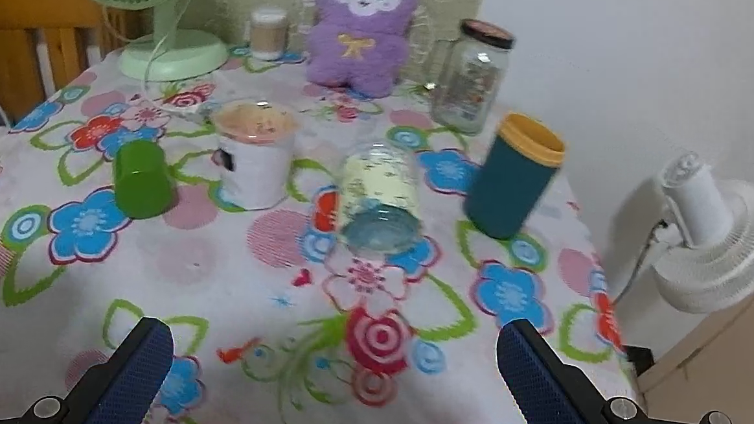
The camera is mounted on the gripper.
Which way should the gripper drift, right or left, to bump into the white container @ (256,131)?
left
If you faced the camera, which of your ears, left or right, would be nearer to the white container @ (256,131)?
right
